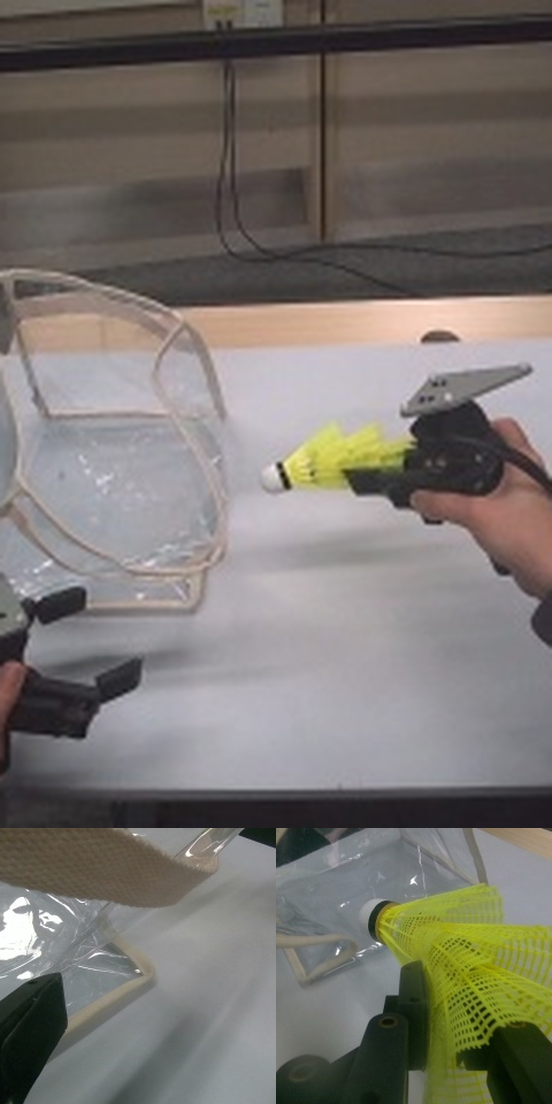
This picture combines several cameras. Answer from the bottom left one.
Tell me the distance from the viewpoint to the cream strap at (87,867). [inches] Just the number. 2.6
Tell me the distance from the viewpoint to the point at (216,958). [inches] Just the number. 9.0
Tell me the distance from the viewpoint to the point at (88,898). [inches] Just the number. 3.1
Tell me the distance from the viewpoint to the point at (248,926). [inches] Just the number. 10.9
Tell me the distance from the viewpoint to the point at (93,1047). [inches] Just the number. 6.0
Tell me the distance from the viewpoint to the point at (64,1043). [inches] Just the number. 5.9
